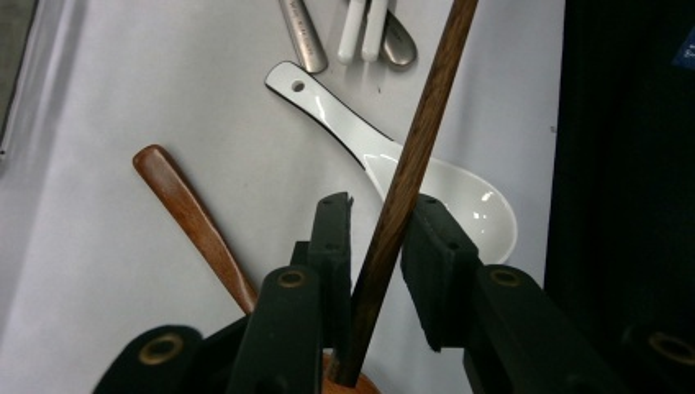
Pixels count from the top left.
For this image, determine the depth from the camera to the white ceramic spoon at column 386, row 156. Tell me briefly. It's roughly 15.7 cm from the lens.
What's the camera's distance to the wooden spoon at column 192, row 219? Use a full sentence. The camera is 15.9 cm from the wooden spoon at column 192, row 219.
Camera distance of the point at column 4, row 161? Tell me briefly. Maybe 16.9 cm.
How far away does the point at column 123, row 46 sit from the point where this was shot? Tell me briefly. It's 17.7 cm away.
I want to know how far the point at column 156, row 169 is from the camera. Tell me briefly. 16.1 cm.
